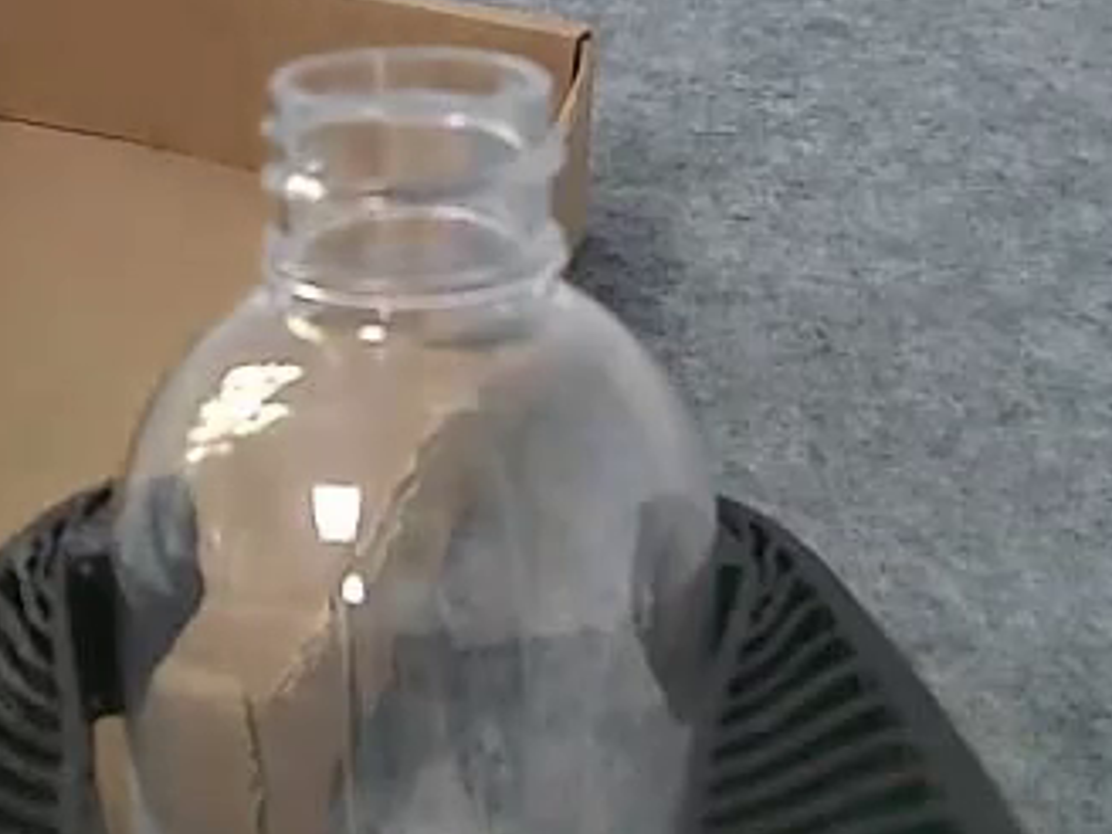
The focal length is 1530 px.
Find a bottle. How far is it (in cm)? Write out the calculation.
Position in the image: (418, 500)
Opposite edges: (116, 532), (713, 532)
Size in pixels = 713 - 116 = 597 px
Physical size ≈ 4.3 cm
Distance = focal length · physical size / size in pixels = 1530 · 4.3 / 597 = 11.0 cm
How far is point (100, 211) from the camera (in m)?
0.33
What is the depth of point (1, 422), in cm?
28.4
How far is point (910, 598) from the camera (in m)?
0.25
